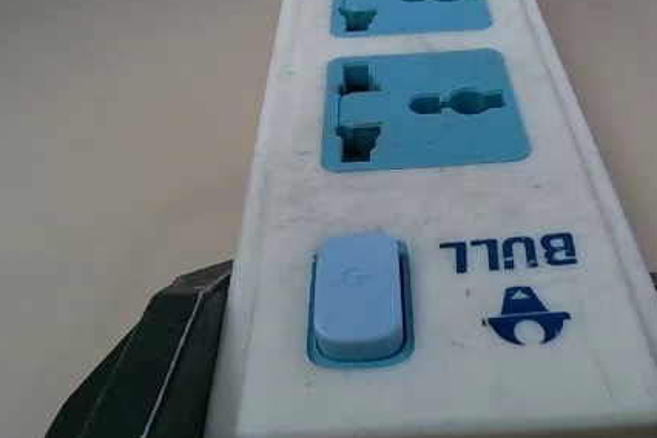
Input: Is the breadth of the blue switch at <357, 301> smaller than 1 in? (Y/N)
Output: Y.
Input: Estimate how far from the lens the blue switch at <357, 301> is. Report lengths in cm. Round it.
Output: 7 cm.
